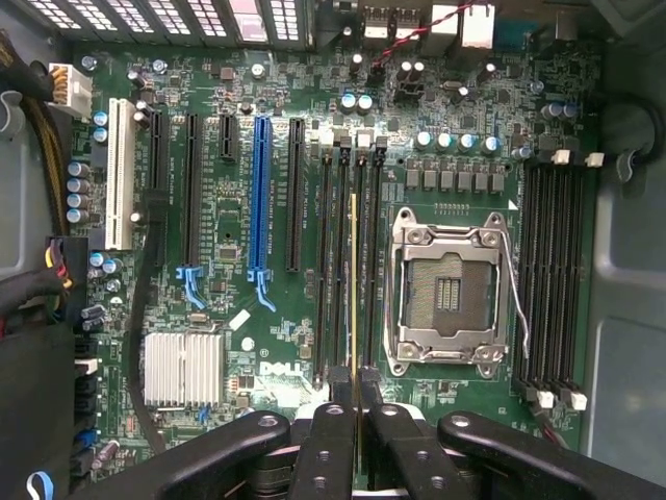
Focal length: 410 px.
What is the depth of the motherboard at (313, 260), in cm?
24.9
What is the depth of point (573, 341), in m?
0.252
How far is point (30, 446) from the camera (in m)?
0.192
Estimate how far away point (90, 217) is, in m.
0.244
